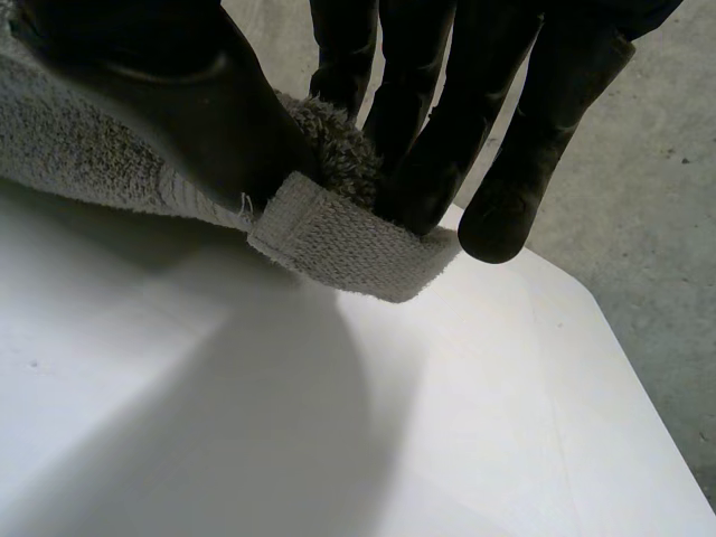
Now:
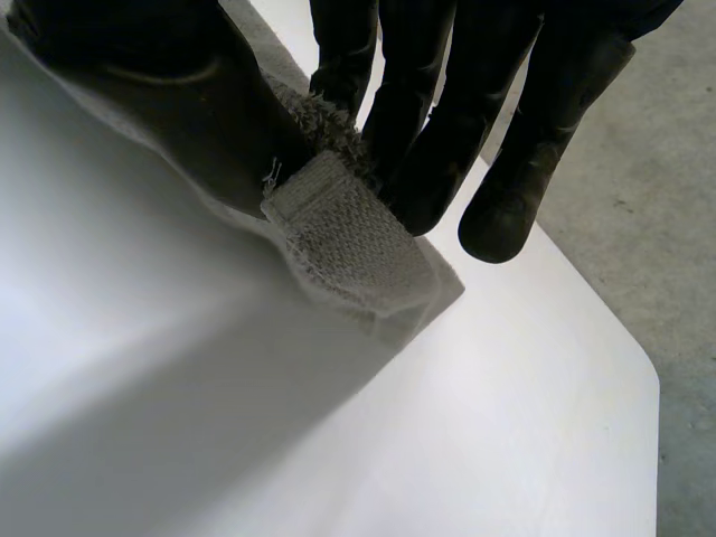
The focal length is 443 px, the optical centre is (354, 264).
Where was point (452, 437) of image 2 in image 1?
[424, 364]
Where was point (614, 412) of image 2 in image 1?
[570, 320]
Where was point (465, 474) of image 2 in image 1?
[457, 398]
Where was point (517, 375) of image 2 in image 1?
[466, 299]
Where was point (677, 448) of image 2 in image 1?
[630, 355]
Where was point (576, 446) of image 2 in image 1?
[553, 354]
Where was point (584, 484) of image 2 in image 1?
[578, 386]
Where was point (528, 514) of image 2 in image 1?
[541, 424]
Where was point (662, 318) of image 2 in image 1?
[569, 234]
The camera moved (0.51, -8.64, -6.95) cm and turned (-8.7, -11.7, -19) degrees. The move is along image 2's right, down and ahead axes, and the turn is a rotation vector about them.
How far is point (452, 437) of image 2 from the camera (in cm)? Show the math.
Same point in image 1: (424, 364)
Lens distortion: small
With the camera's turn undone = (424, 364) rotated by (8.7, 11.7, 19) degrees = (489, 332)
Shift in y = 332 − 437 = -105 px
Pixels from centre = 332 − 264 = 68 px
Depth = (focal length × move down − pixels from centre × move ahead) / shift = (443 × (-8.64) − 68 × (-6.95)) / (-105) = (-3827.52 − (-472.6)) / (-105) = -3354.92 / (-105) = 32.0 cm
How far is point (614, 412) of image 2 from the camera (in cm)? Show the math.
Same point in image 1: (570, 320)
Lens distortion: small
With the camera's turn undone = (570, 320) rotated by (8.7, 11.7, 19) degrees = (665, 346)
Shift in y = 346 − 412 = -66 px
Pixels from centre = 346 − 264 = 82 px
Depth = (focal length × move down − pixels from centre × move ahead) / shift = (443 × (-8.64) − 82 × (-6.95)) / (-66) = (-3827.52 − (-569.9)) / (-66) = -3257.62 / (-66) = 49.4 cm
